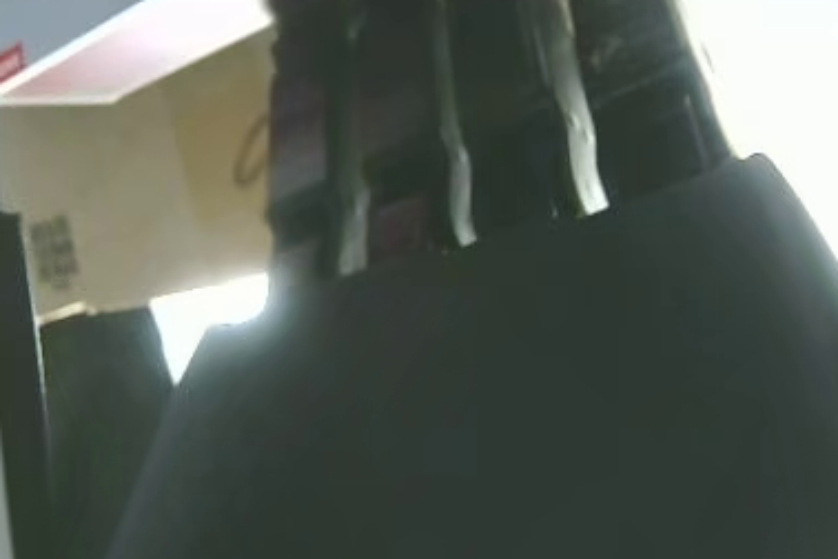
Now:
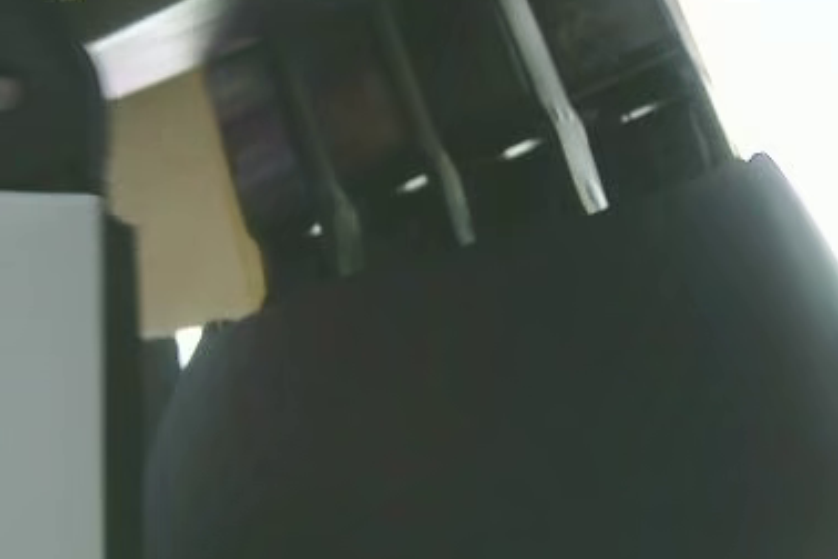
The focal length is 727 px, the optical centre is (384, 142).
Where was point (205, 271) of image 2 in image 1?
[168, 240]
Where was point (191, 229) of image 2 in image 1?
[154, 200]
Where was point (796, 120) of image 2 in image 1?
[751, 88]
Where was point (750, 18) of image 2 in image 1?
out of view
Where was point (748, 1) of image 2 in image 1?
out of view
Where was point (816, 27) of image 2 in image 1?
out of view
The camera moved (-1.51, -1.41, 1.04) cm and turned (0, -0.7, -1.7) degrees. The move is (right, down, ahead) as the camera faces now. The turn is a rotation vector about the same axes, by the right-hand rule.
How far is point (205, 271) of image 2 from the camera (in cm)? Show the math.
Match in image 1: (168, 240)
Lens distortion: small
With the camera's turn undone = (168, 240) rotated by (0, 0.7, 1.7) degrees = (175, 233)
Disparity in y = 233 − 271 = -38 px
Pixels from centre = 233 − 142 = 91 px
Depth = (focal length × move down − pixels from centre × move ahead) ÷ disparity = (727 × (-1.41) − 91 × 1.04) ÷ (-38) = (-1025.07 − 94.64) ÷ (-38) = -1119.71 ÷ (-38) = 29.5 cm
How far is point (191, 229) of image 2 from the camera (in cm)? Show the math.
Match in image 1: (154, 200)
Lens distortion: small
With the camera's turn undone = (154, 200) rotated by (0, 0.7, 1.7) degrees = (162, 193)
Disparity in y = 193 − 229 = -36 px
Pixels from centre = 193 − 142 = 51 px
Depth = (focal length × move down − pixels from centre × move ahead) ÷ disparity = (727 × (-1.41) − 51 × 1.04) ÷ (-36) = (-1025.07 − 53.04) ÷ (-36) = -1078.11 ÷ (-36) = 29.9 cm
